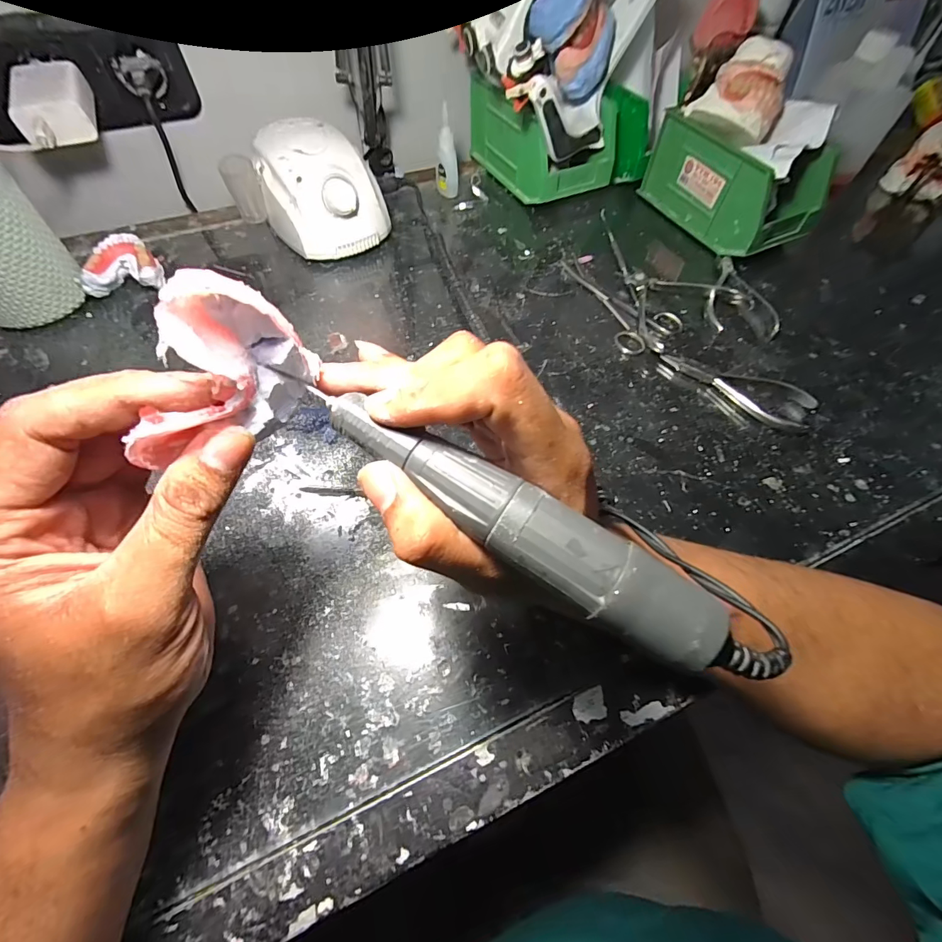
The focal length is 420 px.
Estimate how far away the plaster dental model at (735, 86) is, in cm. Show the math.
Opposite edges: (776, 39), (723, 136)
Actual span ≈ 10.9 cm
Span in the image = √((776 − 723)² + (136 − 39)²) = 111 px
Depth = focal length × actual span / span in the image = 420 × 10.9 / 111 = 41.2 cm
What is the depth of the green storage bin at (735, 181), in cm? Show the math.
Opposite edges: (647, 165), (824, 207)
Actual span ≈ 20.3 cm
Span in the image = √((824 − 647)² + (207 − 165)²) = 182 px
Depth = focal length × actual span / span in the image = 420 × 20.3 / 182 = 46.8 cm
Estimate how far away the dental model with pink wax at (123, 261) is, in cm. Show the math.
Opposite edges: (80, 275), (165, 275)
Actual span ≈ 8.1 cm
Span in the image = 165 − 80 = 85 px
Depth = focal length × actual span / span in the image = 420 × 8.1 / 85 = 40.0 cm
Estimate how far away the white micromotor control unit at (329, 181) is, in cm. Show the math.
Opposite edges: (297, 117), (341, 259)
Actual span ≈ 15.4 cm
Span in the image = √((341 − 297)² + (259 − 117)²) = 149 px
Depth = focal length × actual span / span in the image = 420 × 15.4 / 149 = 43.4 cm
